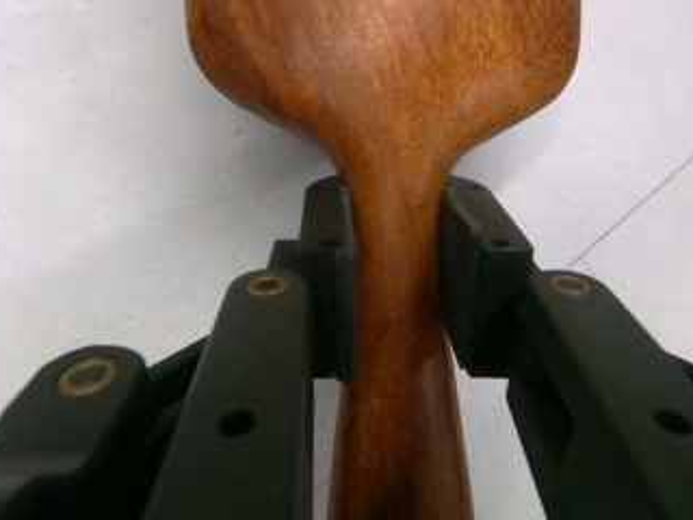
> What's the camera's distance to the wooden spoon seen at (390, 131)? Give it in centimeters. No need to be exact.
The z-distance from the camera to the wooden spoon seen at (390, 131) is 9 centimeters.
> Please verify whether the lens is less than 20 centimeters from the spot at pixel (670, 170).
Yes
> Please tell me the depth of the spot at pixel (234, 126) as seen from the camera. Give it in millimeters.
The spot at pixel (234, 126) appears at a camera distance of 138 millimeters.
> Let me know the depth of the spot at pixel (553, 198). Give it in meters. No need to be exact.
From the lens, the spot at pixel (553, 198) is about 0.15 meters away.
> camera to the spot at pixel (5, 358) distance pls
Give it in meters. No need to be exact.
Relative to the camera, the spot at pixel (5, 358) sits at a depth of 0.12 meters.
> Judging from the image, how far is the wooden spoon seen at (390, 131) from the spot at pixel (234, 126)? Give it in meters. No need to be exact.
The distance of the wooden spoon seen at (390, 131) from the spot at pixel (234, 126) is about 0.06 meters.
